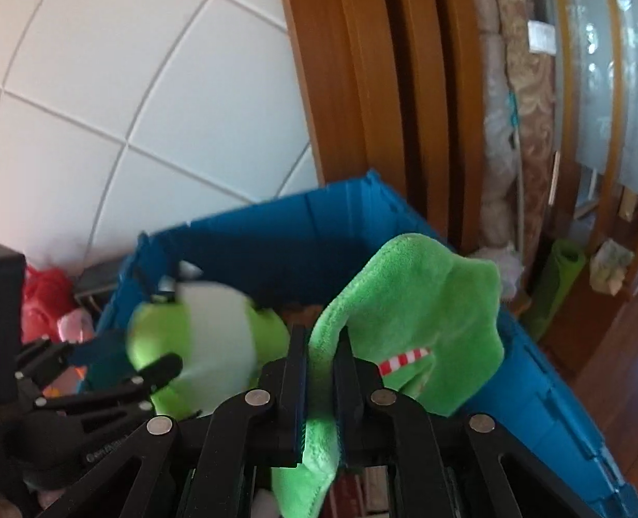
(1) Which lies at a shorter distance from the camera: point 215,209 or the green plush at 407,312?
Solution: the green plush at 407,312
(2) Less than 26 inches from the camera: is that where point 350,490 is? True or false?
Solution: true
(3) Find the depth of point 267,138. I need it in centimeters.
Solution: approximately 71.6 centimeters
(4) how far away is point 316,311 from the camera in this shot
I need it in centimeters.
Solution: approximately 52.8 centimeters
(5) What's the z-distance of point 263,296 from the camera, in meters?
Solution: approximately 0.555 meters
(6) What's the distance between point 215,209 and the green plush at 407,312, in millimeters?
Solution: approximately 702 millimeters
